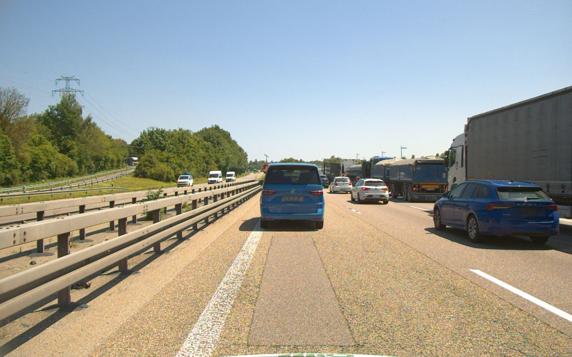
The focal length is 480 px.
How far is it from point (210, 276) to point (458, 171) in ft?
56.3

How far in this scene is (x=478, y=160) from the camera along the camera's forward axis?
19.5 m

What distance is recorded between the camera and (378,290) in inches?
256

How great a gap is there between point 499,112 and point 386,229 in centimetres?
711

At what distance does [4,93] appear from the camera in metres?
72.1

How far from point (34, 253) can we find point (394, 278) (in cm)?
678

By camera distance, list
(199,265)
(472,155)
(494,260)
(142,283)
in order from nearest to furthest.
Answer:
(142,283), (199,265), (494,260), (472,155)

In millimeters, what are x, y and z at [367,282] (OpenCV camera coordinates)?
(1116, 1486, 7000)

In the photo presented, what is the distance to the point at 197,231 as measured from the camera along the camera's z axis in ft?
43.4

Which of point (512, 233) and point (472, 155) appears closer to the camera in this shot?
point (512, 233)

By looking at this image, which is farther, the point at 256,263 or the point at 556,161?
the point at 556,161

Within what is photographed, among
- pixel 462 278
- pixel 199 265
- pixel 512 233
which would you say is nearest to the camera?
pixel 462 278

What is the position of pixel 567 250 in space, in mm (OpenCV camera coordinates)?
(5984, 1541, 10412)

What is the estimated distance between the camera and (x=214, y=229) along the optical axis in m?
13.8

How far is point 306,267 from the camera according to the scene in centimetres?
807

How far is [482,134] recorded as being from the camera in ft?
62.7

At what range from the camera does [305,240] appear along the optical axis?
1150cm

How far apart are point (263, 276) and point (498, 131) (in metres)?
13.4

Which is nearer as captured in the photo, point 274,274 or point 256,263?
point 274,274

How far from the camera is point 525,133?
51.4 feet

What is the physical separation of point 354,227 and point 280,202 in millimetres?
2612

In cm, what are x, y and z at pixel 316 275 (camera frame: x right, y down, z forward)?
(40, 148, 746)

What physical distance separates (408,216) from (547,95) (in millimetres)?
6622
